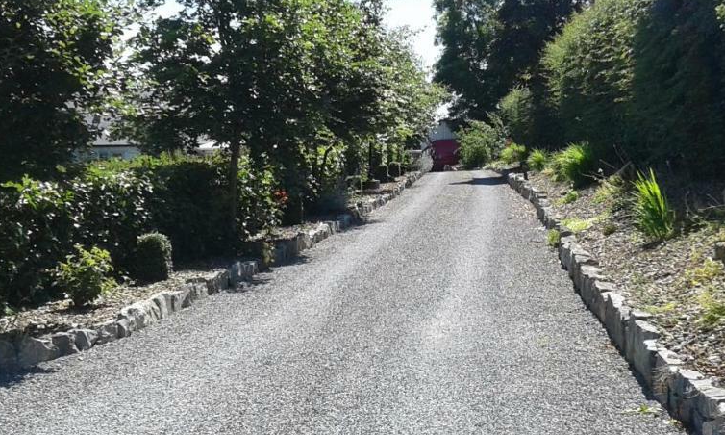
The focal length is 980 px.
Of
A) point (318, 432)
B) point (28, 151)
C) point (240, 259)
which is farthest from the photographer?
point (240, 259)

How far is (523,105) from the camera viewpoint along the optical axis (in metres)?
36.0

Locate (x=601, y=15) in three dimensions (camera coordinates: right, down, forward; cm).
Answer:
(486, -410, 1960)

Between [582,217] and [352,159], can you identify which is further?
[352,159]

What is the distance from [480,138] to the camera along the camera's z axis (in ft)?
174

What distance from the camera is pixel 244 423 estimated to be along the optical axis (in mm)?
6349

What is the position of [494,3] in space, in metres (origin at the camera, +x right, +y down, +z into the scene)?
(6.44, -10.43, 47.24)

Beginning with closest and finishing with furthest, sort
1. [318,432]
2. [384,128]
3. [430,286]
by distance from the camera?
[318,432] < [430,286] < [384,128]

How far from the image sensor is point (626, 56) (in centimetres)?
1602

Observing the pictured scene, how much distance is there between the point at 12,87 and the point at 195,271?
470cm

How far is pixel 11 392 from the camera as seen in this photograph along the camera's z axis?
7.52 m

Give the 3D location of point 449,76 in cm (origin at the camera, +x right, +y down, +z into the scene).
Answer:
(537, -868, 6006)

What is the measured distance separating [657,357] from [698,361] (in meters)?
0.35

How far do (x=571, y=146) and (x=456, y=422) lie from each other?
18199mm

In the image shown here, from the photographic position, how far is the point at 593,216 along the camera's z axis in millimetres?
15497

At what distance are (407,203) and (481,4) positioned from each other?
119 ft

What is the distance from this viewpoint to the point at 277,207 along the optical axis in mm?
17864

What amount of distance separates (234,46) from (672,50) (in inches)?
246

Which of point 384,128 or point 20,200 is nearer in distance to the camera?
point 20,200

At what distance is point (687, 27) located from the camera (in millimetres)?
12511

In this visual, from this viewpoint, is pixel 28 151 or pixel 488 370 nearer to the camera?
pixel 488 370

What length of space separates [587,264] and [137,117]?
22.6ft

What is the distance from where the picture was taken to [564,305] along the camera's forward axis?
10.1 meters
